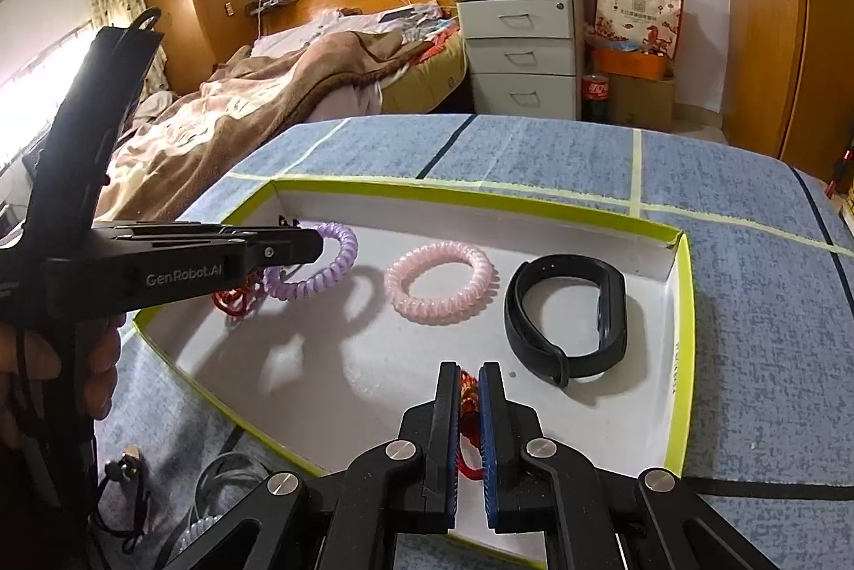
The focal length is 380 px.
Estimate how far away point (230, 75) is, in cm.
140.5
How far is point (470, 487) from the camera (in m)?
0.124
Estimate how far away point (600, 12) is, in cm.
112.6
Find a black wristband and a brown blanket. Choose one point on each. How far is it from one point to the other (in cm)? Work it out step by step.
Black wristband: pixel (545, 359), depth ≈ 14.3 cm
Brown blanket: pixel (175, 158), depth ≈ 61.5 cm
Gap across the image ≈ 72.2 cm
Depth gap = 61.5 - 14.3 = 47.2 cm
Straight-line distance = √(gap across the image² + depth gap²) = √(72.2² + 47.2²) = 86.3 cm
